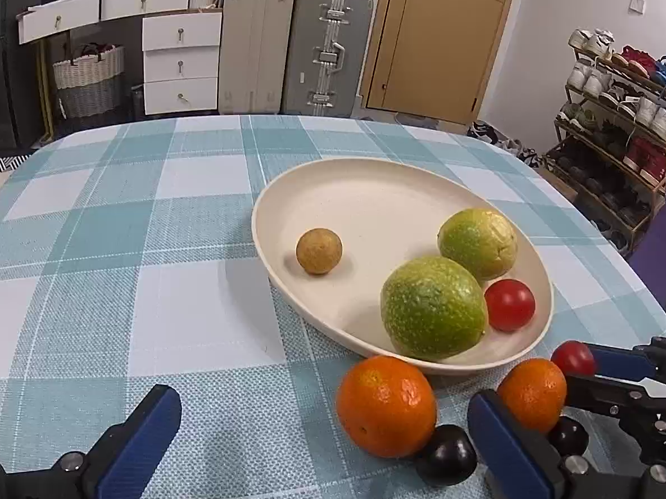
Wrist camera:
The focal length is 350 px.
the teal-and-white checked cloth depth (from camera)	181 mm
width of the small brown longan	25 mm
depth at the plate	259 mm
